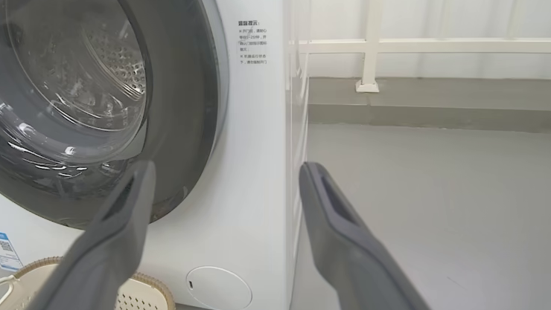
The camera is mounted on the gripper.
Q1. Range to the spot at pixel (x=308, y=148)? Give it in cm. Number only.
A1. 107.6

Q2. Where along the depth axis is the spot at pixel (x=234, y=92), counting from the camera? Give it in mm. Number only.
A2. 394

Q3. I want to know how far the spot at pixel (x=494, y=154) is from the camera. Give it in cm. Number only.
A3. 103.9

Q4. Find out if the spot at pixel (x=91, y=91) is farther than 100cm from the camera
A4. nope

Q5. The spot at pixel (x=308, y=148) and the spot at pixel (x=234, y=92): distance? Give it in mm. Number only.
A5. 697

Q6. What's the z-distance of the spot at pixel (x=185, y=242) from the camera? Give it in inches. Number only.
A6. 21.0

